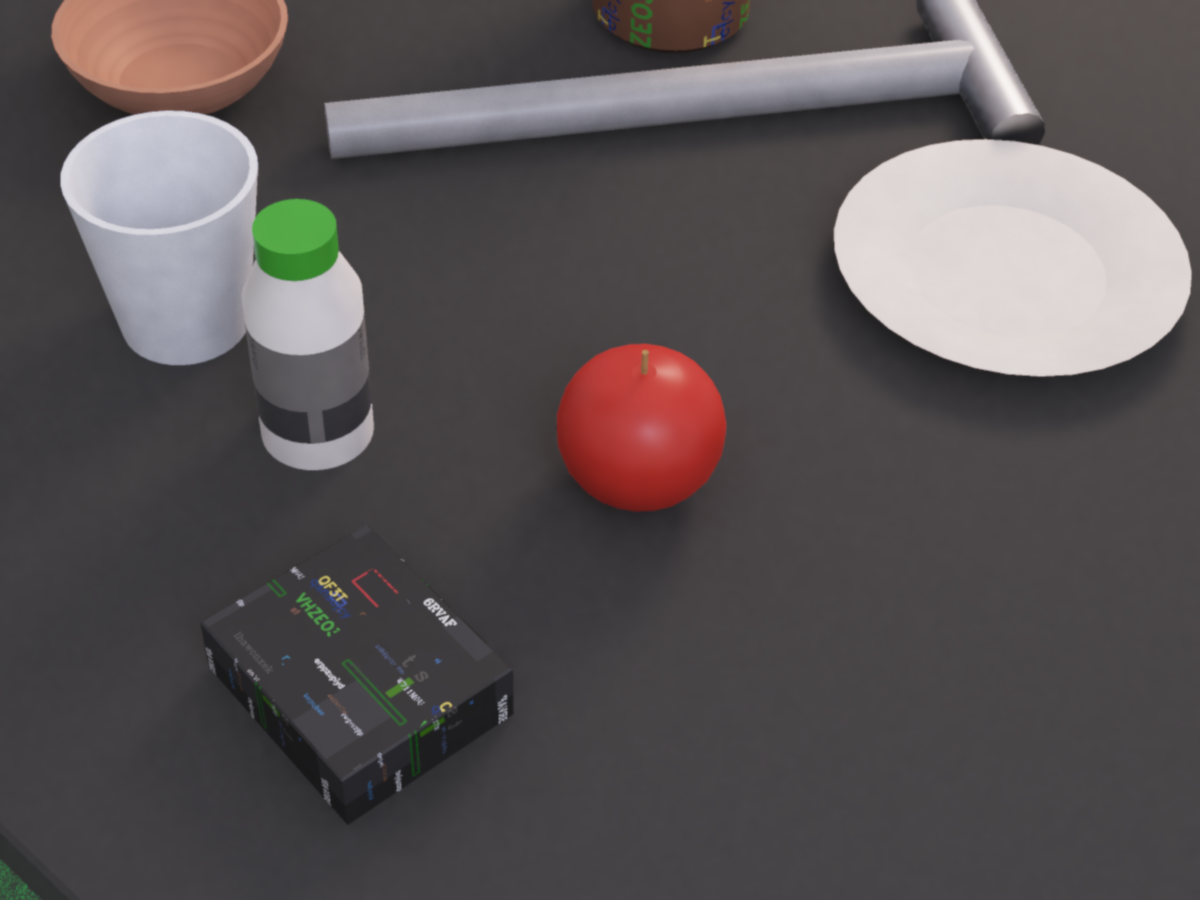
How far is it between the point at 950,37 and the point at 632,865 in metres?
0.467

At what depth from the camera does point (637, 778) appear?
67.8 centimetres

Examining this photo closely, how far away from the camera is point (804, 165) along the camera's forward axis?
90.7 cm

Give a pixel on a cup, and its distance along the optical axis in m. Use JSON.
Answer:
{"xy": [178, 267], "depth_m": 0.761}

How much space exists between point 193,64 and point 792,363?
1.093 ft

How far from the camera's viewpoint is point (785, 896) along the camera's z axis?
649mm

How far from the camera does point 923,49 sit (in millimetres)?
927

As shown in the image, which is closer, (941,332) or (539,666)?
(539,666)

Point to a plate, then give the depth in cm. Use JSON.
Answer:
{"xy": [1012, 257], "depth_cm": 86.1}

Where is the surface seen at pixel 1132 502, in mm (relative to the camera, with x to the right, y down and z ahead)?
(207, 20, 771)

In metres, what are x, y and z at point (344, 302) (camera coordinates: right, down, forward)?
(-0.093, -0.054, 0.723)

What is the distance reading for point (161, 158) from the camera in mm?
804

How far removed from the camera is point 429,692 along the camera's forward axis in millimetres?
667

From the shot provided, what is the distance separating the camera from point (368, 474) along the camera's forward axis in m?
0.771

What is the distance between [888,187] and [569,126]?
0.148 metres

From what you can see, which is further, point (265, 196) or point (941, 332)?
point (265, 196)

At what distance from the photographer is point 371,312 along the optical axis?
2.734ft

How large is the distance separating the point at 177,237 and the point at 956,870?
36.5 cm

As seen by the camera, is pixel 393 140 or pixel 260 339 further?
pixel 393 140
